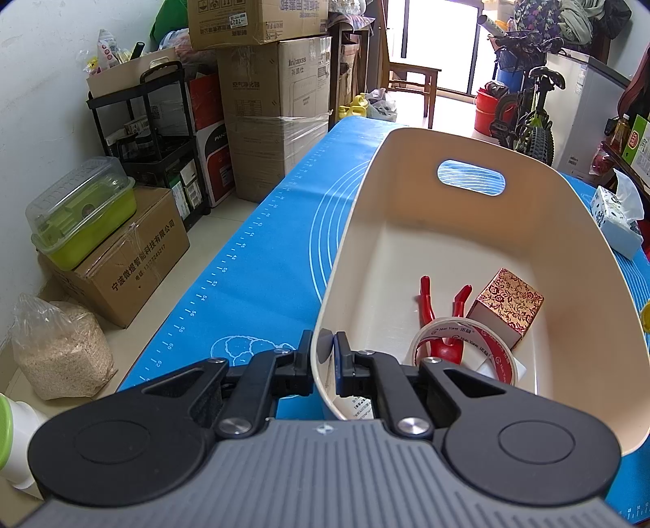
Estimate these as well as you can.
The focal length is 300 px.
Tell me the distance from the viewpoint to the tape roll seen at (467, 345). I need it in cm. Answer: About 21.3 centimeters.
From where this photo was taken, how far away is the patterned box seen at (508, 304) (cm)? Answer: It's about 21.6 centimeters away.
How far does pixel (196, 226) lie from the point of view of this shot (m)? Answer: That's 1.042 meters.
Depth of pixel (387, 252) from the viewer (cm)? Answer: The camera is 30.7 centimeters from pixel (387, 252).
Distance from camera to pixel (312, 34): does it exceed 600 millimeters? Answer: yes
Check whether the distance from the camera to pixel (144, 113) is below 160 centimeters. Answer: yes
